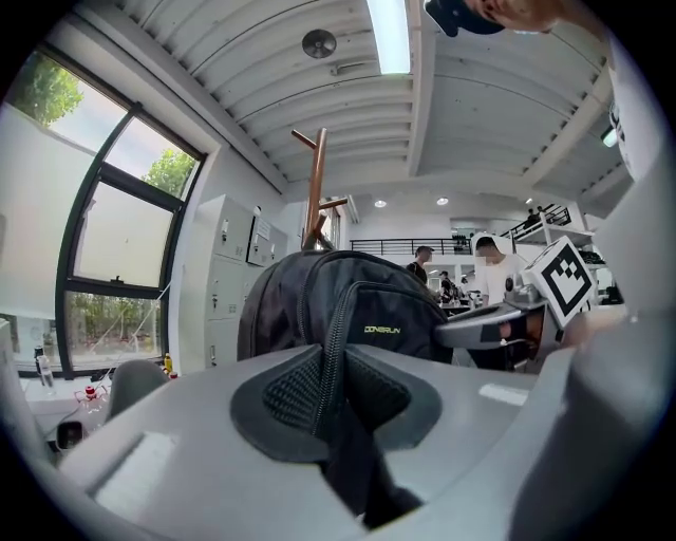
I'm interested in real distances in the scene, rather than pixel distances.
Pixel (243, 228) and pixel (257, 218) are 0.6ft apart.
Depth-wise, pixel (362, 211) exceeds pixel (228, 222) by 16.3ft.
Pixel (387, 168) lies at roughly 6.2ft from the camera.
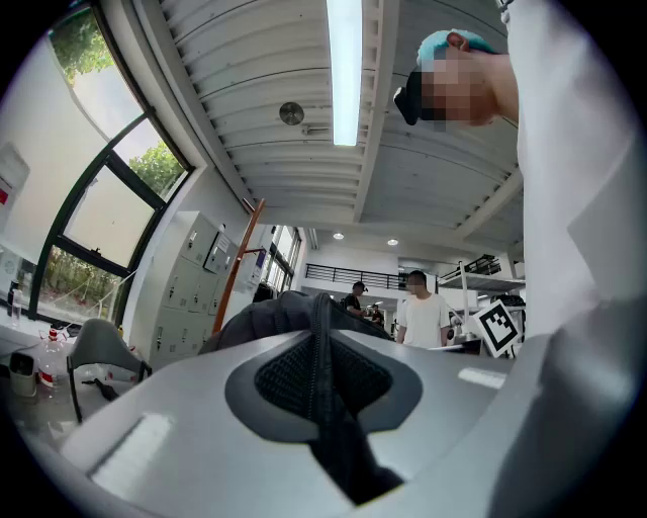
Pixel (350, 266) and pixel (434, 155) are 15.9ft apart.
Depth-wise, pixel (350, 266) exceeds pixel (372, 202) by 12.0ft.
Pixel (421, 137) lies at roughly 3.7ft from the camera.
